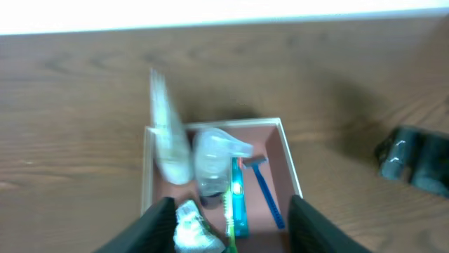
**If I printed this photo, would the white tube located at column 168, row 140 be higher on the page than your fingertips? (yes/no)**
Yes.

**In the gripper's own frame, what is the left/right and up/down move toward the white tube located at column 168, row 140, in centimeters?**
Aligning the claw with the white tube located at column 168, row 140 in the gripper frame takes 5.2 cm to the left and 3.0 cm down.

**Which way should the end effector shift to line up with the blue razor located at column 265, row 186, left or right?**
Should be right.

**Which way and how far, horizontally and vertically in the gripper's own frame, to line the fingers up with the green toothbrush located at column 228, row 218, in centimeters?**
Go 0.3 cm to the right and 20.5 cm down.

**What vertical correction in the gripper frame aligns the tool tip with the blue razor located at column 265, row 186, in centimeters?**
The TCP, moving up or down in gripper coordinates to center on the blue razor located at column 265, row 186, needs to go 18.3 cm down.

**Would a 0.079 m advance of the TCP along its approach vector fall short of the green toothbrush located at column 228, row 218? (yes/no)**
Yes

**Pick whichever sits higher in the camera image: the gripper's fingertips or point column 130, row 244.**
In the camera image, the gripper's fingertips appear higher than point column 130, row 244.

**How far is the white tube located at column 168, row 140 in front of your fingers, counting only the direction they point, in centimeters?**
Looks like 11.0 cm.

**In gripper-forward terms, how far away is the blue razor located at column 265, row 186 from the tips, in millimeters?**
About 226 mm.

